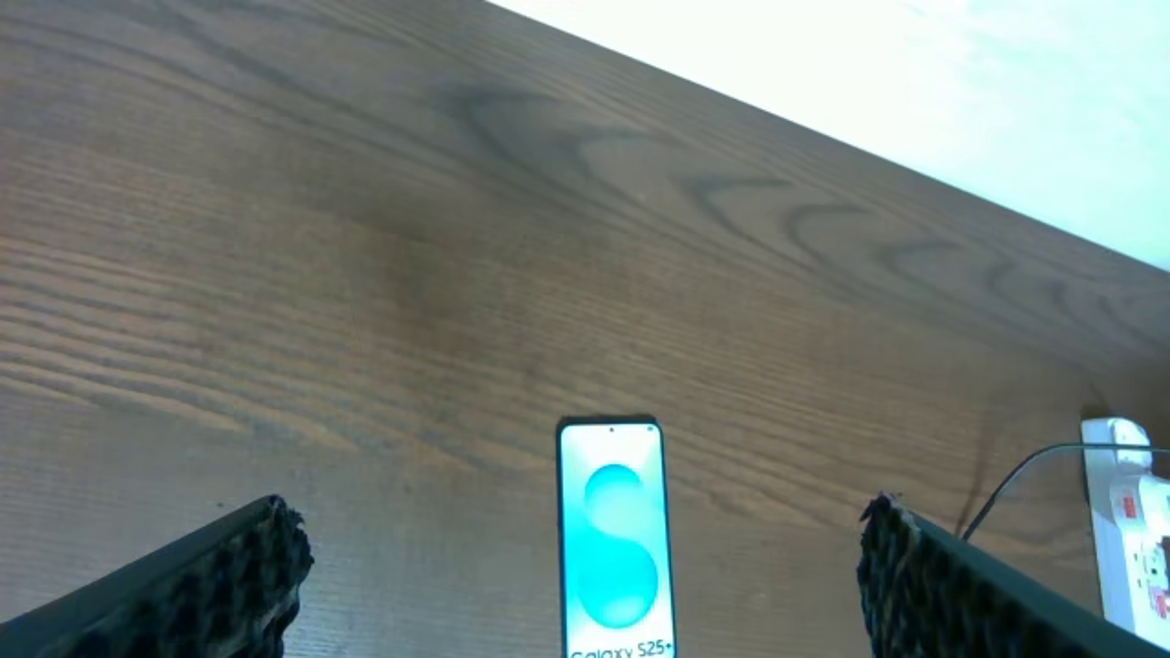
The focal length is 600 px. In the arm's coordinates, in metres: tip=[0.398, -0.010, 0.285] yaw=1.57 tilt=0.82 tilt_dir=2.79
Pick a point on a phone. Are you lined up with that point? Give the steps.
Phone: pixel (611, 448)
Spot straight below the gripper: (419, 516)
Offset right in the picture ≈ 0.119 m
Offset up in the picture ≈ 0.046 m
Picture right, in the arm's axes = (cos(yaw), sin(yaw)) = (cos(1.57), sin(1.57)) = (0.001, 1.000)
Picture up, in the arm's axes = (-sin(yaw), cos(yaw)) = (-1.000, 0.001)
Move = offset right × picture right + offset up × picture up = 0.119 × (0.001, 1.000) + 0.046 × (-1.000, 0.001) = (-0.046, 0.119) m
Target = tip + move = (0.398, -0.010) + (-0.046, 0.119) = (0.352, 0.109) m
Distance to move = √((-0.046)² + 0.119²) = 0.128 m
Lined up (within 0.02 m)? 0.128 ≥ 0.02, so no
